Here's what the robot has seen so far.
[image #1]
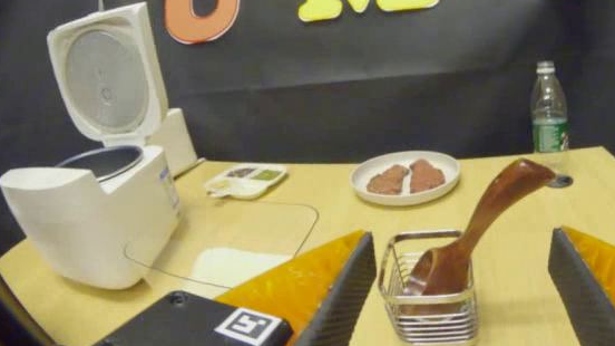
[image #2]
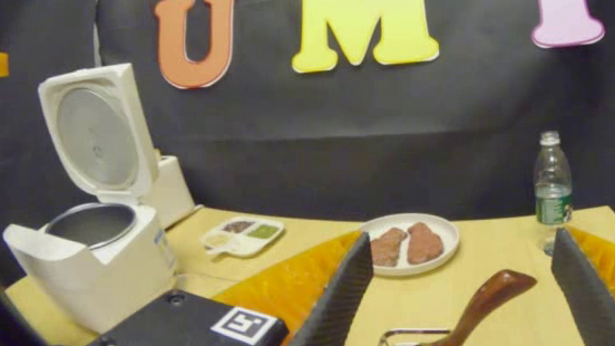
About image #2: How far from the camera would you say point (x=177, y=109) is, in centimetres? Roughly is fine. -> 101 centimeters
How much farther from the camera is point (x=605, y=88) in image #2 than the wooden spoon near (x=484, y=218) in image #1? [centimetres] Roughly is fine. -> 30 centimeters
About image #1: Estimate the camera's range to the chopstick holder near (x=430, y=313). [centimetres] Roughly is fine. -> 27 centimeters
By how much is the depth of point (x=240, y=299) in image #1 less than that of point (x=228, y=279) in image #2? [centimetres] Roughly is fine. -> 51 centimeters
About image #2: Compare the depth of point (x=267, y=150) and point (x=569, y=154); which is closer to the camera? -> point (x=569, y=154)
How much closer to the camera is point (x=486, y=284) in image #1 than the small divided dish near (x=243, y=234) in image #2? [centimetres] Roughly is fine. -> 44 centimeters
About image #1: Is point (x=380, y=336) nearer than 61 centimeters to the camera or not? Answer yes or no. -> yes
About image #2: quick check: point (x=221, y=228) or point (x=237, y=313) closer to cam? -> point (x=237, y=313)
